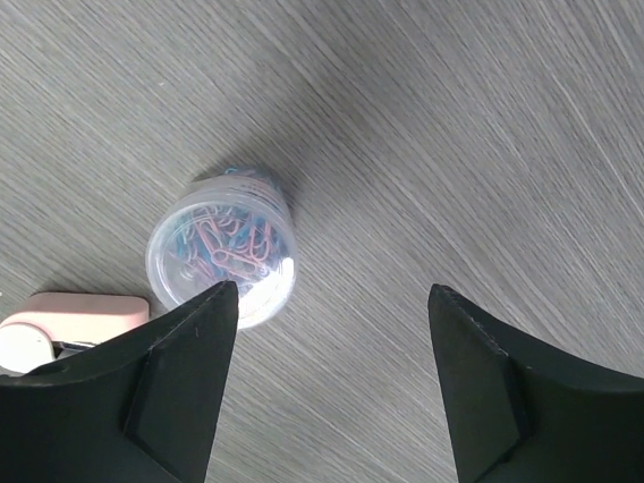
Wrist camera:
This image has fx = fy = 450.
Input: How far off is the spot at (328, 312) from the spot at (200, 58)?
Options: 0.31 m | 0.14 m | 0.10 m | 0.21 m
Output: 0.14 m
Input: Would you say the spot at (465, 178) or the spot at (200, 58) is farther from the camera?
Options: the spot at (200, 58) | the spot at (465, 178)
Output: the spot at (465, 178)
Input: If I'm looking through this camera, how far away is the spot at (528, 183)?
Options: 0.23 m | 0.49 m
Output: 0.23 m
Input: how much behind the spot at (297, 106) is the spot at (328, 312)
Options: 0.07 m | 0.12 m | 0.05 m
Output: 0.05 m
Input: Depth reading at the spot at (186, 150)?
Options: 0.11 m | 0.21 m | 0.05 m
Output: 0.21 m
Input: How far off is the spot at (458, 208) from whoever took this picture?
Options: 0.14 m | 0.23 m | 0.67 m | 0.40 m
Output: 0.23 m
